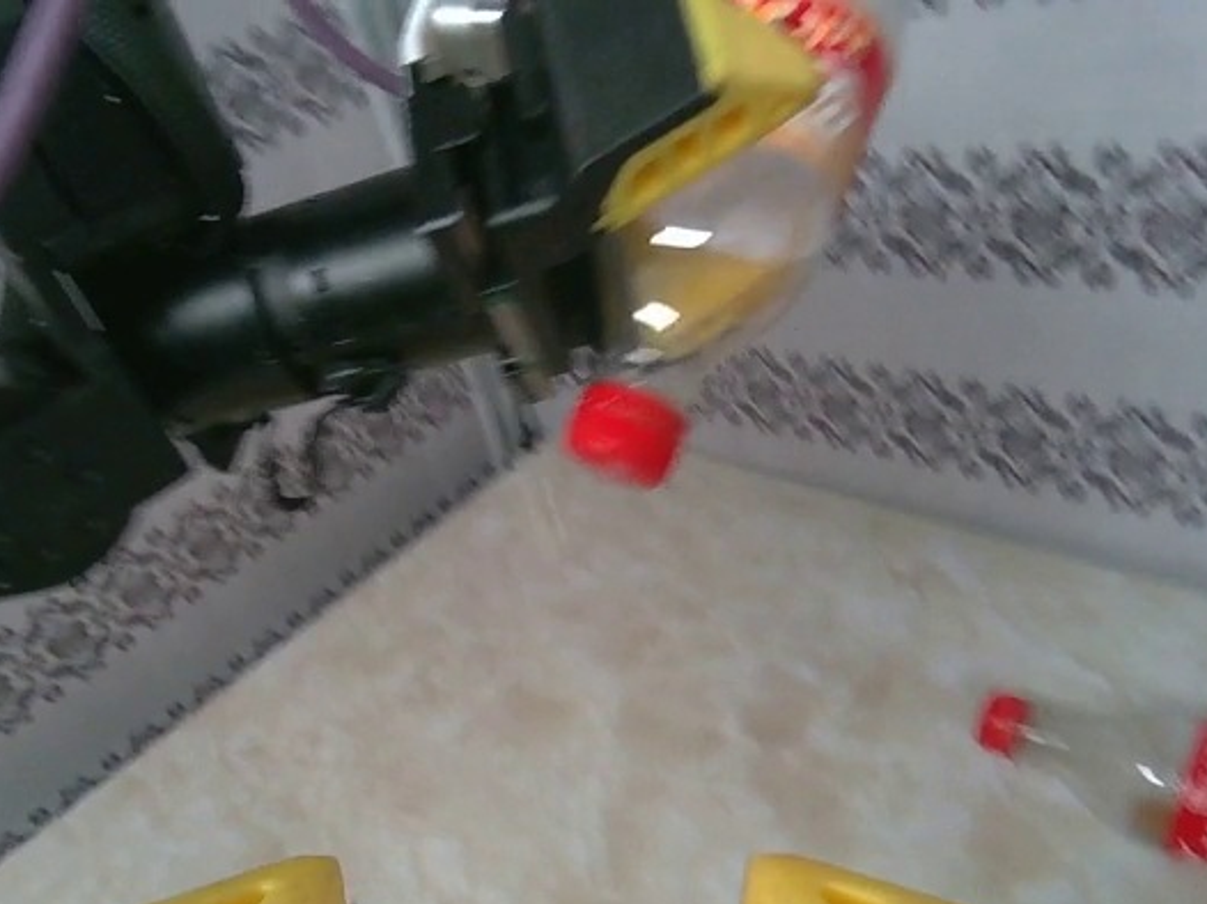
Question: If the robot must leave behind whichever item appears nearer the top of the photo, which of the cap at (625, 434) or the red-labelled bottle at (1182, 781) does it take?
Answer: the red-labelled bottle

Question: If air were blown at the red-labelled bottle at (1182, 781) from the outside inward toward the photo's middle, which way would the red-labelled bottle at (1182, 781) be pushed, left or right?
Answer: left

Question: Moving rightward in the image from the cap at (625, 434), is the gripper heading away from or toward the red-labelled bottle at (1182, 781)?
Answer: toward

